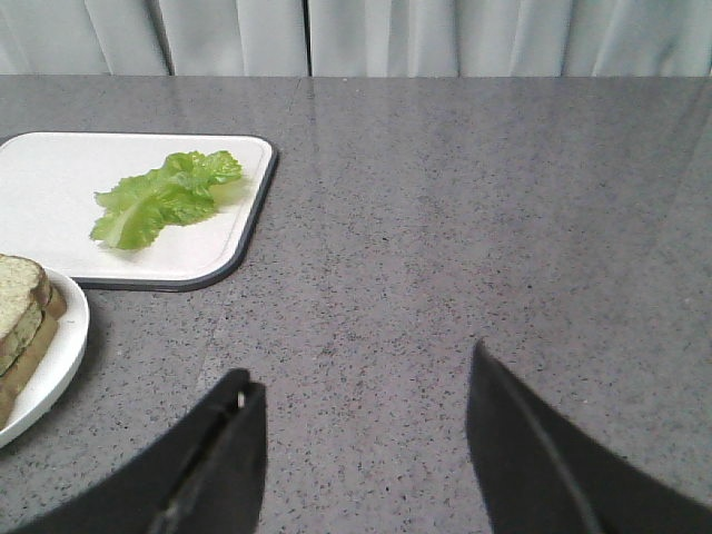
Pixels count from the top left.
Query: From where this photo was taken, how far away is the surface at (426, 385)? A rough figure will do.
Result: It's about 36 centimeters away.
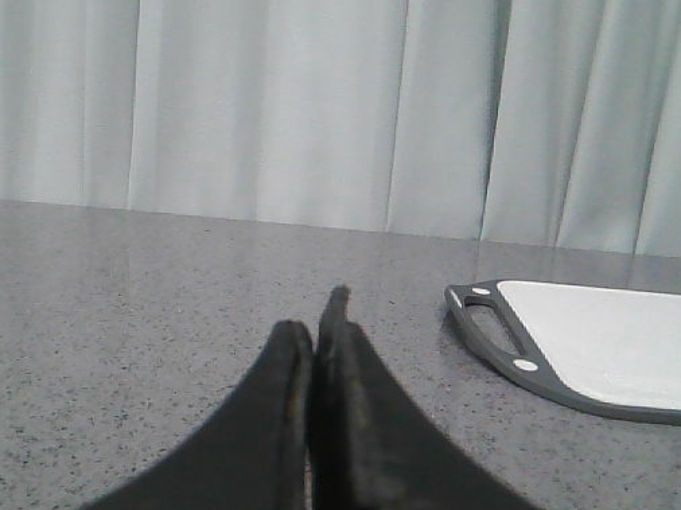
Query: From where this photo was taken, how far away is the surface at (28, 446)? A rough figure will do.
Result: It's about 32 centimeters away.
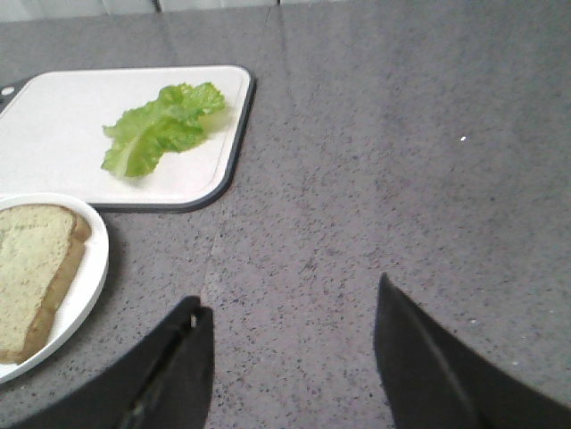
Query: From where this photo was taken, how far away is the surface at (284, 375)? A rough figure will do.
Result: It's about 29 centimeters away.
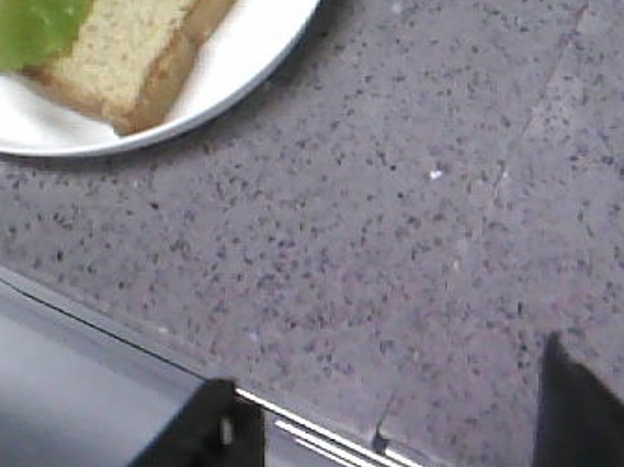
Query: From where this photo was taken, how far away is the surface at (392, 304)? A rough figure will do.
Result: It's about 29 centimeters away.
